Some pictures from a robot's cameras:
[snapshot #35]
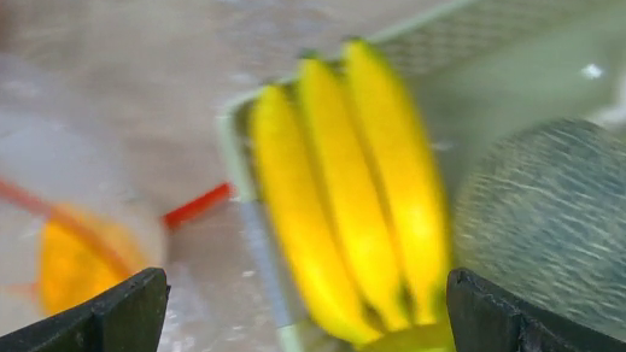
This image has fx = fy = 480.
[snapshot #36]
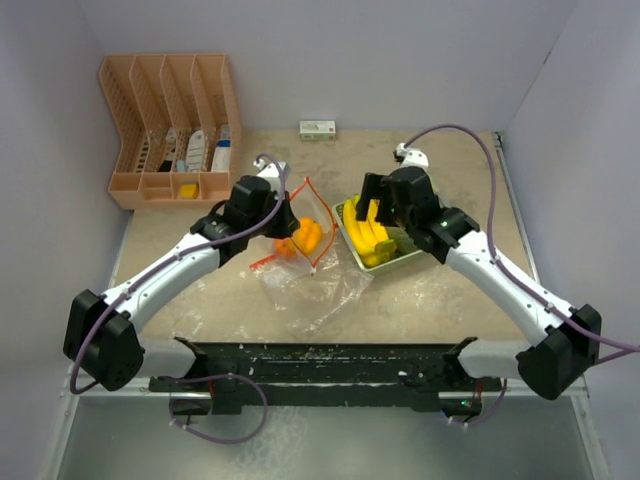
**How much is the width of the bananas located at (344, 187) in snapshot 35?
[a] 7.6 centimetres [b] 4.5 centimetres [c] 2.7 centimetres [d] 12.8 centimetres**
[c]

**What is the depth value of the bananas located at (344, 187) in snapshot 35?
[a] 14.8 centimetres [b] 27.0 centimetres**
[b]

